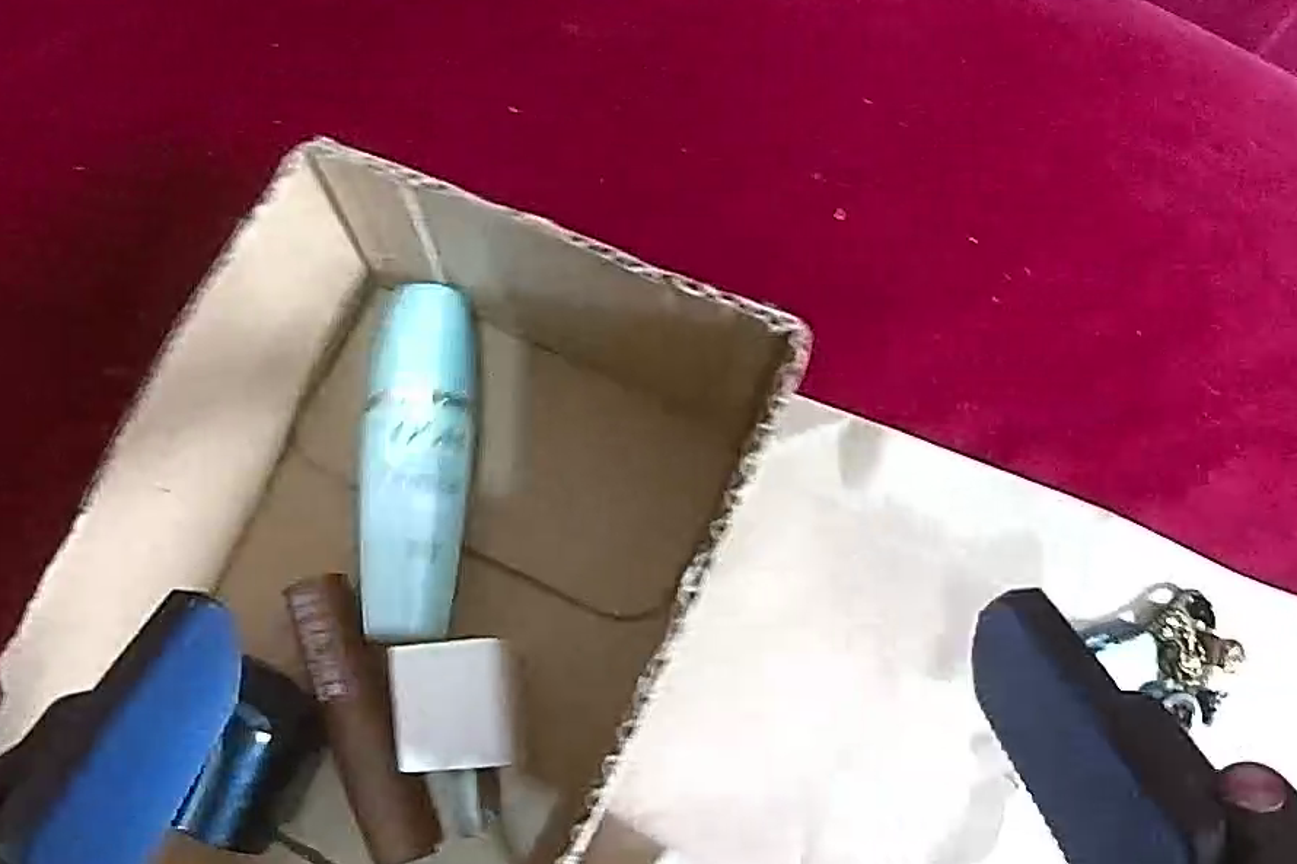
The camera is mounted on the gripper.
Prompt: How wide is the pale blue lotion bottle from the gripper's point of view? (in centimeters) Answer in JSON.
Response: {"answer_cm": 2.7}

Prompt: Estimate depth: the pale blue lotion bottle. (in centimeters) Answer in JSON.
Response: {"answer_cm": 21.4}

